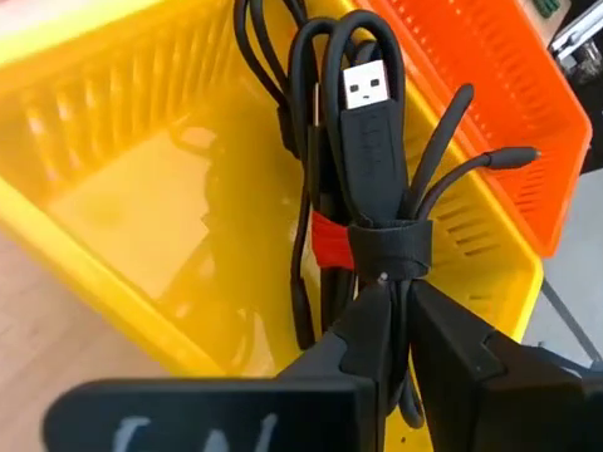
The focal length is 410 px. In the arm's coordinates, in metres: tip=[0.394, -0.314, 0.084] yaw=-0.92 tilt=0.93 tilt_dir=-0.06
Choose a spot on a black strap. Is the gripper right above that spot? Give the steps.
Black strap: pixel (386, 258)
Where the gripper would land: (273, 319)
Gap right in the picture ≈ -0.014 m, after correcting for the viewing angle (in raw pixels, the point is right of the landing spot)
Gap up in the picture ≈ 0.008 m
Picture right, in the arm's axes = (cos(yaw), sin(yaw)) = (cos(-0.92), sin(-0.92)) = (0.606, -0.796)
Picture up, in the arm's axes = (-sin(yaw), cos(yaw)) = (0.796, 0.606)
Move = gap right · picture right + gap up · picture up = -0.014 · (0.606, -0.796) + 0.008 · (0.796, 0.606) = (-0.002, 0.016) m
Target = tip + move = (0.394, -0.314) + (-0.002, 0.016) = (0.392, -0.298) m
Distance to move = √((-0.002)² + 0.016²) = 0.016 m
Lined up (within 0.02 m)? 0.016 < 0.02, so yes
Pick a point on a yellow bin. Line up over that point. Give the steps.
Yellow bin: pixel (123, 188)
Where the gripper would land: (273, 319)
Gap right in the picture ≈ -0.059 m
Gap up in the picture ≈ 0.040 m
Picture right, in the arm's axes = (cos(yaw), sin(yaw)) = (cos(-0.92), sin(-0.92)) = (0.606, -0.796)
Picture up, in the arm's axes = (-sin(yaw), cos(yaw)) = (0.796, 0.606)
Move = gap right · picture right + gap up · picture up = -0.059 · (0.606, -0.796) + 0.040 · (0.796, 0.606) = (-0.004, 0.071) m
Target = tip + move = (0.394, -0.314) + (-0.004, 0.071) = (0.390, -0.243) m
Distance to move = √((-0.004)² + 0.071²) = 0.071 m
Already lined up (within 0.02 m)? 0.071 ≥ 0.02, so no
